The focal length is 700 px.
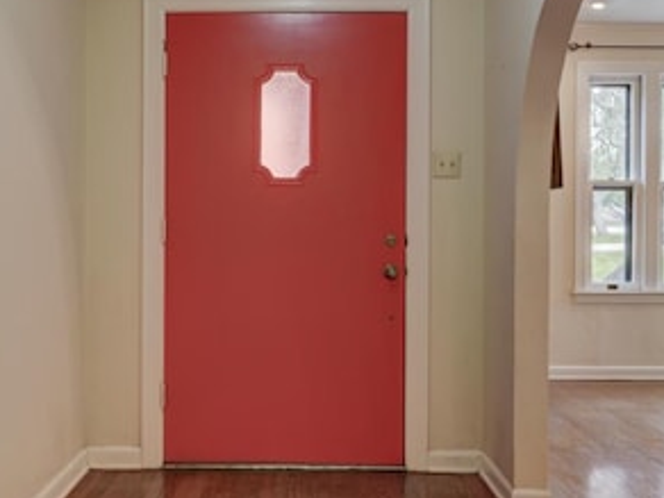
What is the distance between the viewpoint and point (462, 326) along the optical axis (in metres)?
3.13

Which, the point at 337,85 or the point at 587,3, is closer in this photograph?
the point at 337,85

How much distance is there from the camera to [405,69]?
309 centimetres

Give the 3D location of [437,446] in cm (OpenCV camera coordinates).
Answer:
(45, 86, 313)

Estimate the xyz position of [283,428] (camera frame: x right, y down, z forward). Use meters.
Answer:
(-0.22, 0.79, 3.11)

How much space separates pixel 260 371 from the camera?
3.10m

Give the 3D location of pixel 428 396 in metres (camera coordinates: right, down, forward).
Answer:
(0.41, 0.64, 3.12)

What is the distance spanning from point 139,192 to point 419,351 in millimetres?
1415

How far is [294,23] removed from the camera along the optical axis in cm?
306

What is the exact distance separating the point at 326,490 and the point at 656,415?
233cm

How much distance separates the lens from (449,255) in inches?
123

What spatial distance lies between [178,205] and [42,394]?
0.98 meters

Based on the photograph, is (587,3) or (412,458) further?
(587,3)

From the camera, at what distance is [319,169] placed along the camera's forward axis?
3089mm

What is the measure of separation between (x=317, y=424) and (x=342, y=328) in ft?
1.43

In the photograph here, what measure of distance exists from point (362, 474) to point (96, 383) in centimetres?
124

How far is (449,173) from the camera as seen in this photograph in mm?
3114

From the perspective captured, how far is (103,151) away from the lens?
9.99 feet

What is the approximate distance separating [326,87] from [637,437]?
7.99 ft

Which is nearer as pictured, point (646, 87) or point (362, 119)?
point (362, 119)

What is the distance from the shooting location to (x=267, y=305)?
10.1 ft
